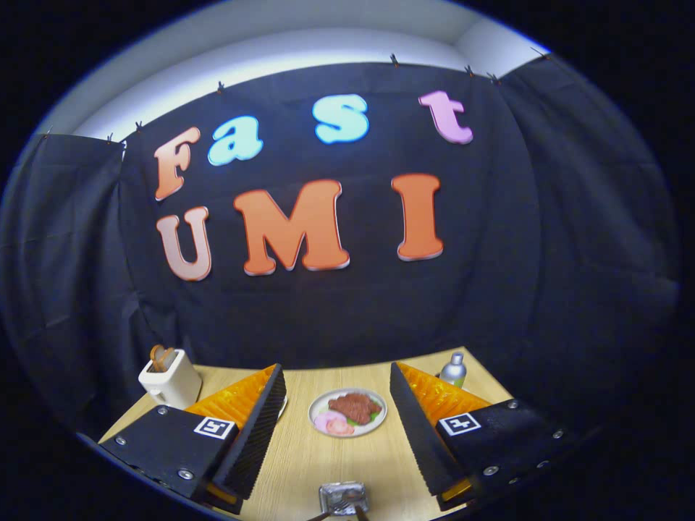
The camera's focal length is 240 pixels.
[request] camera distance: the point at x=237, y=108 less than the point at x=168, y=333?
[reply] yep
[request] Give me the range from the camera to the point at x=418, y=287. Give it in centimetres.
[reply] 79 cm
[request] What's the range from the camera to the point at x=418, y=284? Give it in centimetres.
[reply] 79 cm
[request] Depth of the point at x=444, y=331 from the viewer? Give it in centimetres.
[reply] 83 cm
[request] Say the depth of the point at x=526, y=350. Give it in centimetres.
[reply] 78 cm
[request] I want to know how far the point at x=280, y=331 is from the camera. Give it in centimetres.
[reply] 83 cm
[request] How far is the point at x=237, y=108 to the point at x=280, y=331? Give it in centimetres.
[reply] 105 cm
